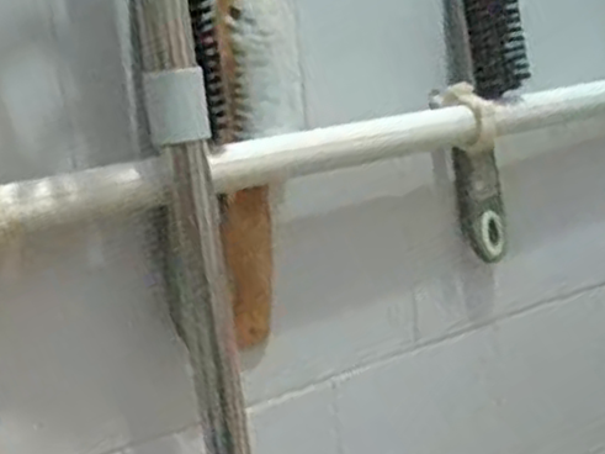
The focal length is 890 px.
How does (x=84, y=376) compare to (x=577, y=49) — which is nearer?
(x=84, y=376)

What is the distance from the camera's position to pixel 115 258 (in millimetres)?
495

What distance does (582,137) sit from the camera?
2.476ft

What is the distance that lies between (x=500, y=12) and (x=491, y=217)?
5.54 inches

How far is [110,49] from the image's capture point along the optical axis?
0.482 meters

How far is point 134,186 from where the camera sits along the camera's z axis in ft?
1.495

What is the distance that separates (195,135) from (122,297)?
0.377 ft

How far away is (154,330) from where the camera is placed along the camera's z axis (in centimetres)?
51.7

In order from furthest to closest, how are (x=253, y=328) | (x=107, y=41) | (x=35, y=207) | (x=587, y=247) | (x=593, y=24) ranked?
(x=587, y=247) → (x=593, y=24) → (x=253, y=328) → (x=107, y=41) → (x=35, y=207)

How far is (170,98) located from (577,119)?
42.1 centimetres

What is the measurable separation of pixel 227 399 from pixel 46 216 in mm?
136

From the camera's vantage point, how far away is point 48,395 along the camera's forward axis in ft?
1.628

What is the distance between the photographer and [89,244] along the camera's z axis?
485 millimetres

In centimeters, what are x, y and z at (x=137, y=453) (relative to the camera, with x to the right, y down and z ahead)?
(-9.9, 13.5, 52.6)

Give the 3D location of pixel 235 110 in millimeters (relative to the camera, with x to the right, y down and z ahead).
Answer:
(-39, -67, 518)

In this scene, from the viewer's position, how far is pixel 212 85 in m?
0.486

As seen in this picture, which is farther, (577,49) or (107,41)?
(577,49)

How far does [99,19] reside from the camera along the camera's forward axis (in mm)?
478

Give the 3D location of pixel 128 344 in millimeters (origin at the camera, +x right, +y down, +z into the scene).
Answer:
(-101, 69, 514)

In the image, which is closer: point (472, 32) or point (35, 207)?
point (35, 207)

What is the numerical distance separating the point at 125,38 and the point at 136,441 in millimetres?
233

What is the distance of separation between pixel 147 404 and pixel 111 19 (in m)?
0.221

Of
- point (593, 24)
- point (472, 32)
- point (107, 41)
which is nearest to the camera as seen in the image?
point (107, 41)
